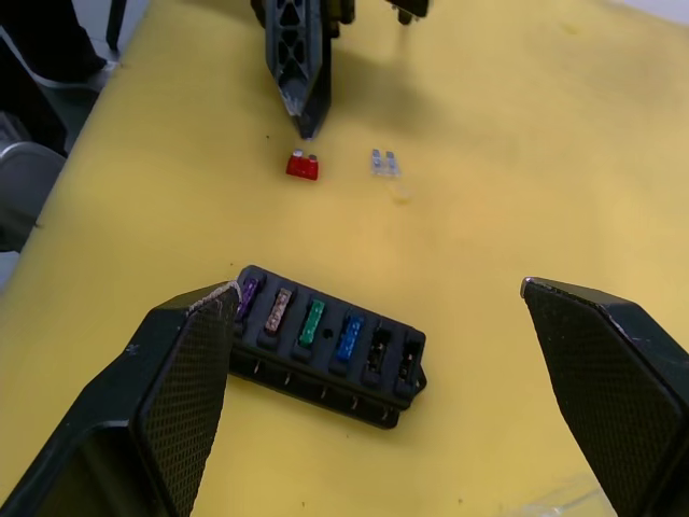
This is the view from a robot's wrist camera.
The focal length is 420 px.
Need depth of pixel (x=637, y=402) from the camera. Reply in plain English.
64 millimeters from the camera.
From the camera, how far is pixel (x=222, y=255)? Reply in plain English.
Around 210 millimeters.
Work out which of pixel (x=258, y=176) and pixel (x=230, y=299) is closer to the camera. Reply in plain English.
Going with pixel (x=230, y=299).
